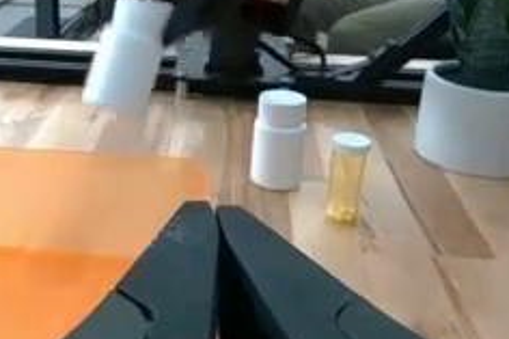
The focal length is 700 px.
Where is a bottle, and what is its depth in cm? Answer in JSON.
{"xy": [277, 132], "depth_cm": 54.0}
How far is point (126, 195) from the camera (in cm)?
44.6
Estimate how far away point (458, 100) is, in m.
0.574
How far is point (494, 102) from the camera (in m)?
0.560
